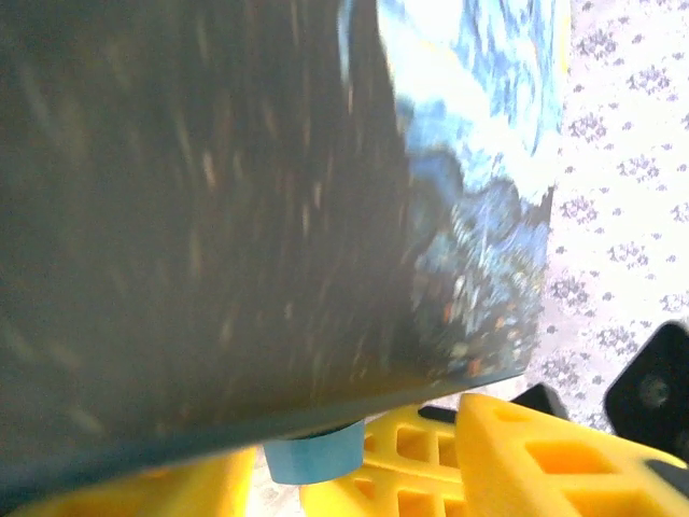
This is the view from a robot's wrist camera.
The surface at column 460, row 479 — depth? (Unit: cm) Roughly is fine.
9 cm.
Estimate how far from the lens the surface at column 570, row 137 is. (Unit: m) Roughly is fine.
Its depth is about 0.59 m.
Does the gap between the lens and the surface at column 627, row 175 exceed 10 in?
yes
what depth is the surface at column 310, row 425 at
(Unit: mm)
67 mm from the camera.
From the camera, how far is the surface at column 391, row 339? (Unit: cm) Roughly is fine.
That's 8 cm.
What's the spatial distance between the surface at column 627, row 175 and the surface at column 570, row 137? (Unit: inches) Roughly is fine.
About 4 in, straight-line.
